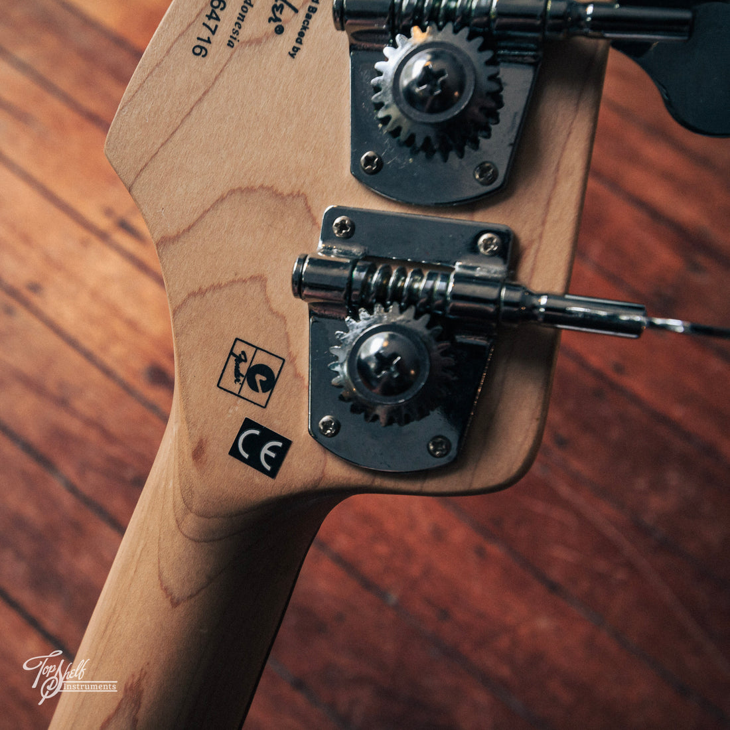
Can I get the width of the cog gear at pixel <438, 90> in mm? Reply in plain English. 29 millimeters, roughly.
Length of the straight line joining the metal screw at pixel <433, 80> and the black and white sticker at pixel <250, 372> in mm? Reply in plain English. Around 82 millimeters.
gripper aperture needed for the ce marking sticker at pixel <260, 447> in mm? Reply in plain English. 10 millimeters wide.
How wide does the hand have to open to take the metal screw at pixel <433, 80> in mm? Reply in plain English. Probably around 15 millimeters.
